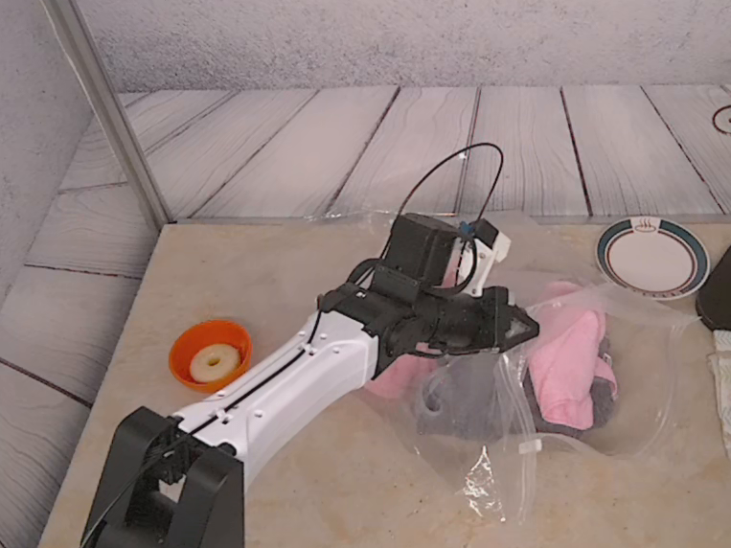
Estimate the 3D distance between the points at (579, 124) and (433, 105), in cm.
23.0
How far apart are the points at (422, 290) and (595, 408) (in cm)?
36.4
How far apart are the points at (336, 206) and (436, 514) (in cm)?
56.9
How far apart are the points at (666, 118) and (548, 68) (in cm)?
21.3
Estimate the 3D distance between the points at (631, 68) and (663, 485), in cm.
58.8
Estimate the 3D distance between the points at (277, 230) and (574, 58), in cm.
56.3
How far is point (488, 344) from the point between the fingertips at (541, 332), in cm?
10.8
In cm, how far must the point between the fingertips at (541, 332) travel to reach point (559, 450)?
14.5
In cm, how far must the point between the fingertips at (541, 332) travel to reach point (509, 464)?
15.3
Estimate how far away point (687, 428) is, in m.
0.977
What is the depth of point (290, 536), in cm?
89.2
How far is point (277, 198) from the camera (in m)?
1.245
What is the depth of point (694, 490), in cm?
92.2
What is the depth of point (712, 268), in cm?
114.6
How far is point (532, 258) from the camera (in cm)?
117.3
